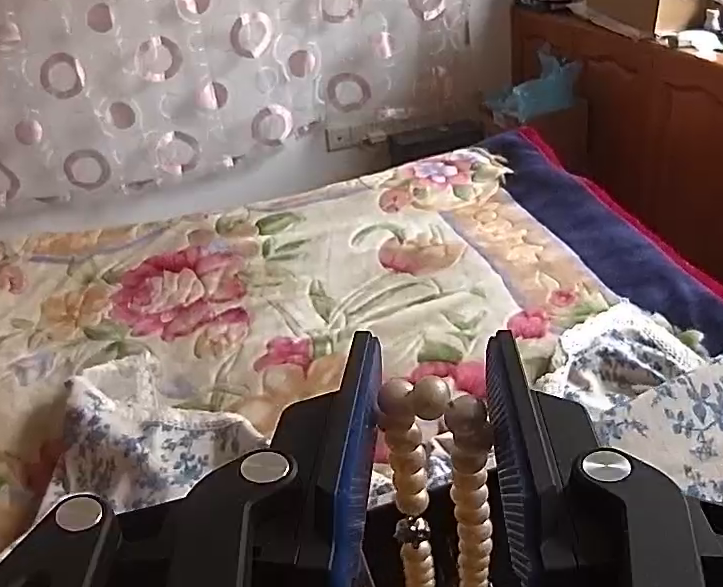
Input: Determine the distance from the spot at (383, 123) to the spot at (647, 95). (in meters) Reply in plain English.
Output: It's about 0.94 m.
Input: Is it the spot at (324, 157) or the spot at (55, 101) that's closer to the camera? Reply in plain English.
Output: The spot at (55, 101), it seems.
Input: How far back from the lens is the spot at (647, 95) in meters? Reply in plain English.
Output: I'd estimate 1.58 m.
Input: How far is the spot at (55, 101) located from the spot at (95, 0) in meters? Reply in plain English.
Output: Close to 0.35 m.
Input: What distance separates the spot at (95, 0) from the camera in meters? Reply in plain English.
Output: It's 1.64 m away.
Input: From the spot at (400, 2), how far is the spot at (506, 49) in meters? Reply in plain English.
Output: 0.48 m
Input: How far from the camera would you say the spot at (400, 2) is in meters? Reply in plain English.
Output: Depth: 1.94 m.
Input: Please report the distance between the lens and the spot at (383, 123). (in meters) Reply in plain English.
Output: About 2.15 m.
